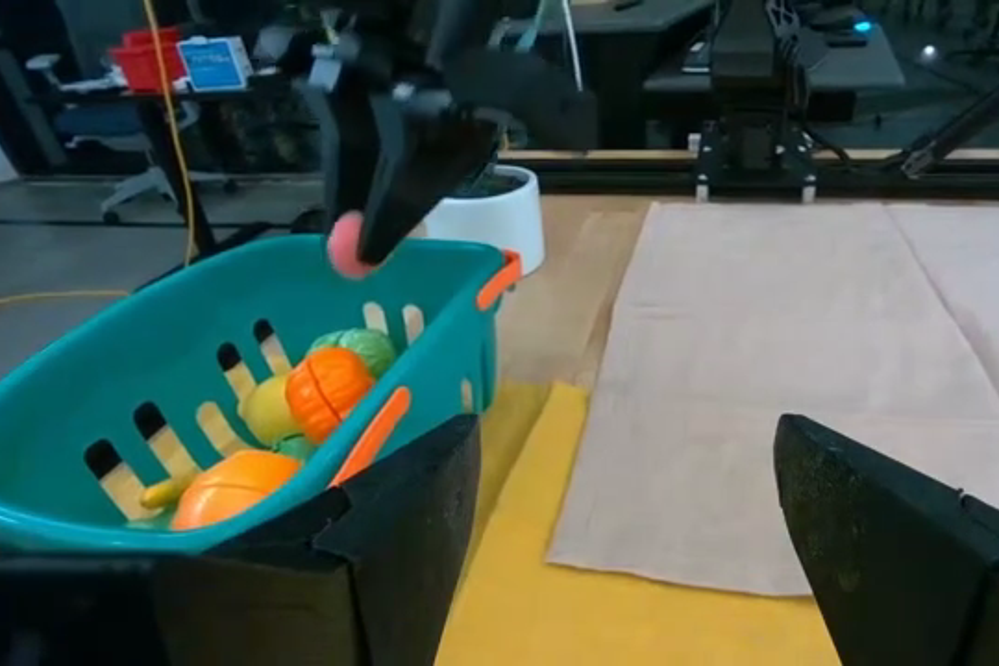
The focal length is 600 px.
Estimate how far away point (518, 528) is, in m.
0.277
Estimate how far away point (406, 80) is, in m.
0.269
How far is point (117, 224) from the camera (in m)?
3.103
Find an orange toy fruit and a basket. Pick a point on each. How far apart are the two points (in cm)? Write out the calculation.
Orange toy fruit: pixel (332, 380), depth ~ 28.4 cm
Basket: pixel (134, 361), depth ~ 27.6 cm
Difference in the image plane ~ 9.0 cm
Depth difference = 28.4 - 27.6 = 0.8 cm
Straight-line distance = sqrt(difference in the image plane**2 + depth difference**2) = sqrt(9.0**2 + 0.8**2) = 9.0 cm
